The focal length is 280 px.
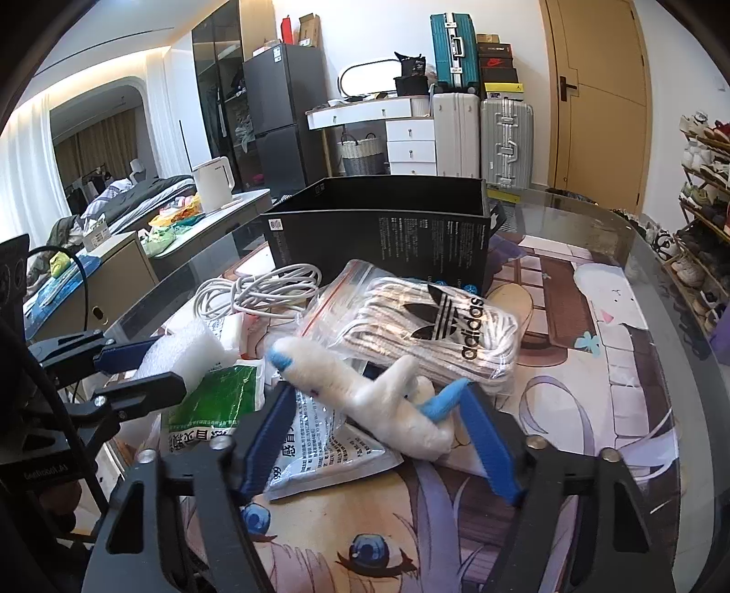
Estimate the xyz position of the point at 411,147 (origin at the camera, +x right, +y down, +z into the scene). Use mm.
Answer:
(221, -1159, 1670)

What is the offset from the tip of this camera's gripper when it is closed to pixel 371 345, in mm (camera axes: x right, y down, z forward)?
(-5, -22, 8)

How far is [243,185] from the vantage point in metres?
2.483

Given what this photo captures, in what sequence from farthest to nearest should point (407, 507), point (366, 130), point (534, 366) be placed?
point (366, 130) > point (534, 366) > point (407, 507)

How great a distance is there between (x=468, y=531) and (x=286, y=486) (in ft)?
0.281

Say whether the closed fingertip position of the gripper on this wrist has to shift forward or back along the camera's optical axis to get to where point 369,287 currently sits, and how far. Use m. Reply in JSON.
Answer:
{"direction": "forward", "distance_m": 0.038}

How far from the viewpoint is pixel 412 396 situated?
118 millimetres

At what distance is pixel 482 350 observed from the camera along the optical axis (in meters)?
0.137

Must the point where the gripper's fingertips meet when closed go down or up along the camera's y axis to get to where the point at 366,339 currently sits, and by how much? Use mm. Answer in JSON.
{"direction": "up", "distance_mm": 25}

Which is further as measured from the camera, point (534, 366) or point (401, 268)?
point (401, 268)

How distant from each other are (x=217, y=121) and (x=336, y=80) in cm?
131.7

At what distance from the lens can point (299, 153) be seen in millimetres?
1945

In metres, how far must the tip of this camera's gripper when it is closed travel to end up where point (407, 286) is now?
0.067

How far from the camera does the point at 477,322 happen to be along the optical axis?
149mm

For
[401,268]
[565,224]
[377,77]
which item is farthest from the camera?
[377,77]

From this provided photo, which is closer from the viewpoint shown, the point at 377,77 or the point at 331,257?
the point at 331,257

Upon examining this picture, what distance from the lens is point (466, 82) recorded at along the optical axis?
1.246 meters

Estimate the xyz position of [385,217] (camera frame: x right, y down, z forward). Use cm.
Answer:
(0.4, -6.3, 17.2)

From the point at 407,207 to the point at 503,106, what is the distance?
1665 millimetres

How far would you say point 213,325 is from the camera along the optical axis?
17.8 centimetres

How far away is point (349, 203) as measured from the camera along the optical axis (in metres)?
0.291

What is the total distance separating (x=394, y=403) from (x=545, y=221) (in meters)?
0.403

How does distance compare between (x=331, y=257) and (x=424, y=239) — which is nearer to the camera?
(x=424, y=239)

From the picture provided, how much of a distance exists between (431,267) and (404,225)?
1.39 inches

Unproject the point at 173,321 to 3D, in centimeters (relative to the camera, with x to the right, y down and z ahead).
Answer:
(-20.9, 0.6, 22.8)

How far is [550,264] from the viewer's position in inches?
9.64

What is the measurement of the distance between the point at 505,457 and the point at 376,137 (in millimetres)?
2537
